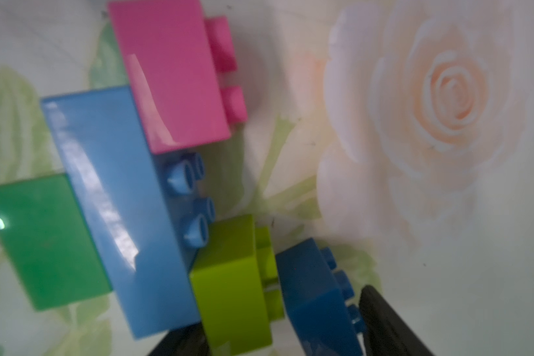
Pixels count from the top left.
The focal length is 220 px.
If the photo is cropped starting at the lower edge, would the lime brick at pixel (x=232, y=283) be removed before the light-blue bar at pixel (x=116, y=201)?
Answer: Yes
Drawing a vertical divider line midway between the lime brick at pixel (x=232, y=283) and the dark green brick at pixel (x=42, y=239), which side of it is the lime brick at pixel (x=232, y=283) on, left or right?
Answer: Right
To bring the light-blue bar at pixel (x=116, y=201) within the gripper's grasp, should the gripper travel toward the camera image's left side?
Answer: Yes
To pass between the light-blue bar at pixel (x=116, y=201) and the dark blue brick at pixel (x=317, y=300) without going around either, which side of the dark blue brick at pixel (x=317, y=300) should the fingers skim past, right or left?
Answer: Left
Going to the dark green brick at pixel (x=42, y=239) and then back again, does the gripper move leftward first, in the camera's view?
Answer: Yes
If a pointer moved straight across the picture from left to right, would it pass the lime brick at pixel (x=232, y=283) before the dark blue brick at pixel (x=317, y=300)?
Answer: Yes
